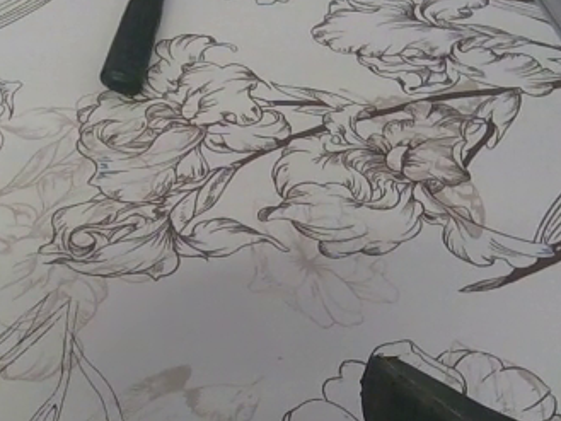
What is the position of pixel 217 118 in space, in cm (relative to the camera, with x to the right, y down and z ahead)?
(-2.8, -4.0, 29.7)

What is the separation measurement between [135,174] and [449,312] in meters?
0.13

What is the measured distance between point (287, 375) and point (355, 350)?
1.06 inches

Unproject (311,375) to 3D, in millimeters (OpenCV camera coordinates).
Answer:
(11, 57, 230)

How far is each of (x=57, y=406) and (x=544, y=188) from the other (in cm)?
21.7

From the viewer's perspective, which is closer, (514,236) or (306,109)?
(514,236)

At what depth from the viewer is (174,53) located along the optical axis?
12.53 inches

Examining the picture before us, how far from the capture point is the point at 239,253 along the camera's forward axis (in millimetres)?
256

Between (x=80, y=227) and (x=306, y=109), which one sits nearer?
(x=80, y=227)

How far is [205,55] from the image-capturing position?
32.0 cm

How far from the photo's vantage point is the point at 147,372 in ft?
0.72

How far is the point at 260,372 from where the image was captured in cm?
22.8

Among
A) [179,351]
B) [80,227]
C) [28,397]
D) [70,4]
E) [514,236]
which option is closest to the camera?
[28,397]

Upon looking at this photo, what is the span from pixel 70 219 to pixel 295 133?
0.10 metres

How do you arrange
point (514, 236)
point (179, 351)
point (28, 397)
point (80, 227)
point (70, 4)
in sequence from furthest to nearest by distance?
1. point (70, 4)
2. point (514, 236)
3. point (80, 227)
4. point (179, 351)
5. point (28, 397)

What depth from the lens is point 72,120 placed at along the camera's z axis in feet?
0.93

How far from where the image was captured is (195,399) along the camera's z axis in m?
0.22

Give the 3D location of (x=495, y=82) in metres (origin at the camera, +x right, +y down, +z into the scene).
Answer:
(0.099, -0.058, 0.338)

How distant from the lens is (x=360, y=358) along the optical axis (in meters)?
0.24

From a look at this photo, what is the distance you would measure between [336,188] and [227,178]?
0.147 ft

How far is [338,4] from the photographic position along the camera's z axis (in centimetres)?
35.7

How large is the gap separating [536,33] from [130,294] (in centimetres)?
24.9

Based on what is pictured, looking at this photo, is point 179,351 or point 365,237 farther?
point 365,237
